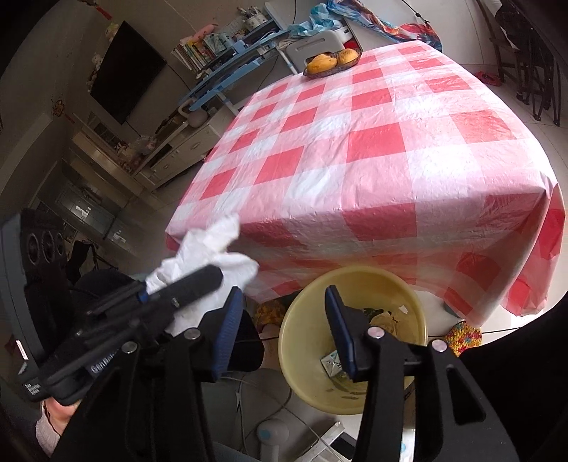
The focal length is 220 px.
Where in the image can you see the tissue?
(213, 249)

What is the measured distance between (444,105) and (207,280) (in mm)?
272

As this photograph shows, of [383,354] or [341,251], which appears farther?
[341,251]

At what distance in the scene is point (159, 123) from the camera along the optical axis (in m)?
1.841

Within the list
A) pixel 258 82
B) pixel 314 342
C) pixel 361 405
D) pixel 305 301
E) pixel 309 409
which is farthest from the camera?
pixel 258 82

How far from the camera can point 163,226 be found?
1621 millimetres

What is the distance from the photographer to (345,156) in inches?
7.34

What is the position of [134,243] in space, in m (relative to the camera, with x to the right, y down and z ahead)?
(-1.636, 0.056, 1.986)

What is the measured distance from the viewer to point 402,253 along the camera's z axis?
195 millimetres

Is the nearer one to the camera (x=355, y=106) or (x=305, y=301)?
(x=355, y=106)

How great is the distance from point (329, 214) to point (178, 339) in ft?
0.440

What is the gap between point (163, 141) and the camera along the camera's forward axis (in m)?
1.656

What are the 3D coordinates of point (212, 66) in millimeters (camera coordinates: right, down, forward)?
(-529, -1275, 1178)

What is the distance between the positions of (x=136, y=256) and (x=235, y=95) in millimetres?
1678

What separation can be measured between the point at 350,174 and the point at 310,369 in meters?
0.323

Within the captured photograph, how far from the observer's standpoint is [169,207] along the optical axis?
175.7cm

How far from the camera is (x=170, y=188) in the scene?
2112 mm

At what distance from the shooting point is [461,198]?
0.352ft
